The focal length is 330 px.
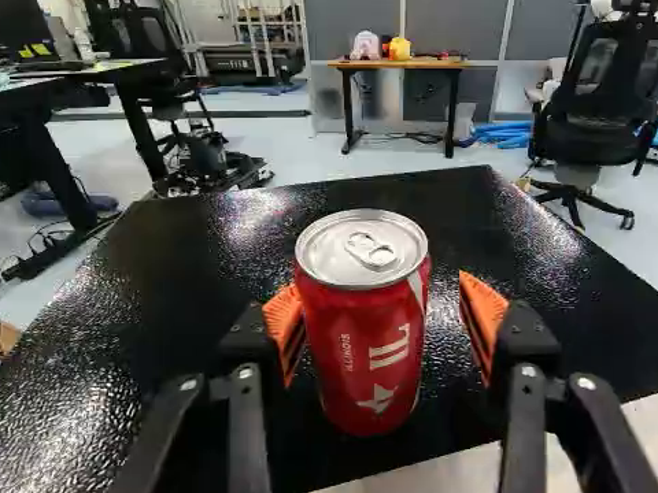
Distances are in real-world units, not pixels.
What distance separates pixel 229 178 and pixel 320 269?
2.19 m

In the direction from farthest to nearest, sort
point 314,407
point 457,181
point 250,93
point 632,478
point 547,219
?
1. point 250,93
2. point 457,181
3. point 547,219
4. point 314,407
5. point 632,478

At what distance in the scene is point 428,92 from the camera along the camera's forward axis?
2.79 meters

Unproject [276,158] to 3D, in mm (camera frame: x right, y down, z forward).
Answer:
(-430, -747, 2868)

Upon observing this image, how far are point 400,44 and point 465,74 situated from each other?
789 mm

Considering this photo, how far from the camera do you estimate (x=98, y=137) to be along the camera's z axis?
12.395 feet

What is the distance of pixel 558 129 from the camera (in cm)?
144.5

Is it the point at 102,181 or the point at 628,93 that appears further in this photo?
the point at 102,181

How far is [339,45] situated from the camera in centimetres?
270.0

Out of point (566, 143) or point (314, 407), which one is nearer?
point (314, 407)

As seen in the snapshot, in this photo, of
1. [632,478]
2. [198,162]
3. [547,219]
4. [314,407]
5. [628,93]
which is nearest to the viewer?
[632,478]

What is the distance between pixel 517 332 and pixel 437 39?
3.04 metres

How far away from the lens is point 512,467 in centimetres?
8.7

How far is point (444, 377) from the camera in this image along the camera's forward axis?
194 mm

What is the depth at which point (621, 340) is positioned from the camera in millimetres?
192

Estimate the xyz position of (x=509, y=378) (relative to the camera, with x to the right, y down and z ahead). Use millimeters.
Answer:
(67, 49, 115)

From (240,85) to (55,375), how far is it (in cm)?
612.5

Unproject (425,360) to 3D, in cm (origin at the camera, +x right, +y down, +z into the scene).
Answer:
(6.2, 7.3, 20.5)

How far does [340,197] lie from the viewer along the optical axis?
0.39 metres

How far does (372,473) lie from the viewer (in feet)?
0.53

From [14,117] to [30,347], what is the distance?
176.1 centimetres

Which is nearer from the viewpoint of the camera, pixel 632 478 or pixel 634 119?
pixel 632 478

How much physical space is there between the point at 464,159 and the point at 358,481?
268.1cm
